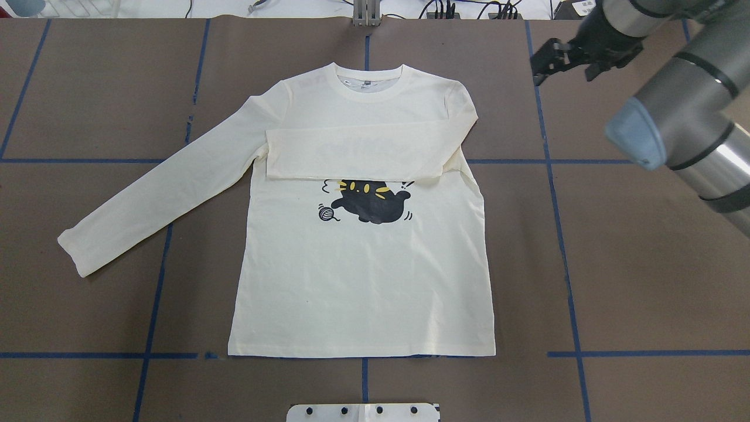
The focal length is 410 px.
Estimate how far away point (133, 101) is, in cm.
94.3
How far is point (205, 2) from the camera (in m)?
1.196
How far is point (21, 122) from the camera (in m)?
0.925
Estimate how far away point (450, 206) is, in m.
0.857
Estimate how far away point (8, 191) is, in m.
0.859
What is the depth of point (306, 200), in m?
0.861
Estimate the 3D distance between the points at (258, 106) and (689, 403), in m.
1.029
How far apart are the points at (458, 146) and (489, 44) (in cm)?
32.7
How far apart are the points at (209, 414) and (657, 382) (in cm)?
80.5
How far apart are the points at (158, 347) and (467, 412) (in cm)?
57.6
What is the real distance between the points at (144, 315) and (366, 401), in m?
0.449
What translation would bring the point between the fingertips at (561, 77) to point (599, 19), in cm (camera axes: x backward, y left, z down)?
15.8, 2.4, -2.3
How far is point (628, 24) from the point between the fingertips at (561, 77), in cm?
19.4
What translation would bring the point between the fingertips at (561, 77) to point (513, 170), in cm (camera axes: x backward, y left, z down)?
-21.3, 0.9, 13.4
